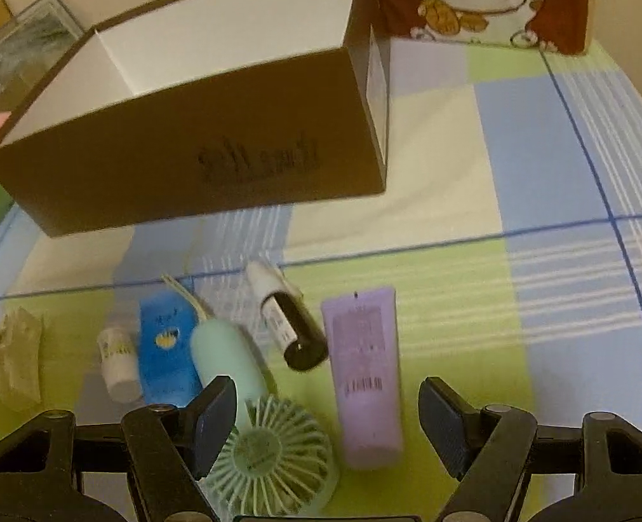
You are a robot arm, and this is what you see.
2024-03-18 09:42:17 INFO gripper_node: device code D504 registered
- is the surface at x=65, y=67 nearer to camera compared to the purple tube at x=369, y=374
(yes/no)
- No.
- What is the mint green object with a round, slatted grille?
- A handheld fan
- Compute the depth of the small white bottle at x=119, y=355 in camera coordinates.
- Roughly 0.285 m.
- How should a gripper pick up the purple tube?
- Grip it gently across its sides so that its contents aren't squeezed out.
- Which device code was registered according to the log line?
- D504
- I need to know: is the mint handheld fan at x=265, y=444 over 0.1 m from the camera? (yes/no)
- Yes.
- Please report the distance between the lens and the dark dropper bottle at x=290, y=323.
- Roughly 0.265 m.
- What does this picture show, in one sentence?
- A two-fingered gripper is over a checked cloth holding an open brown box and several small items, including a handheld fan, bottles and a purple tube.
